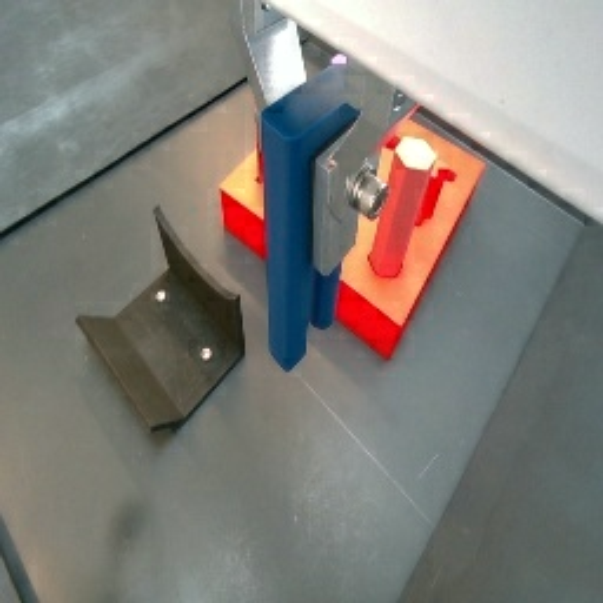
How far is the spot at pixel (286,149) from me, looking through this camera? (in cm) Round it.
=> approx. 11 cm
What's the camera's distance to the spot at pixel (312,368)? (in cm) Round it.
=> approx. 37 cm
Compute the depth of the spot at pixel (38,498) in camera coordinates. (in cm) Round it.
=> approx. 31 cm
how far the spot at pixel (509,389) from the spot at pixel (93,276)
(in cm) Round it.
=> approx. 45 cm
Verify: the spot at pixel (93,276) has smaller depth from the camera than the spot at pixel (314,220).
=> nope
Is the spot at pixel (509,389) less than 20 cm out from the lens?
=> nope
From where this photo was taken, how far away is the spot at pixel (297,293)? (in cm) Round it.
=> approx. 15 cm
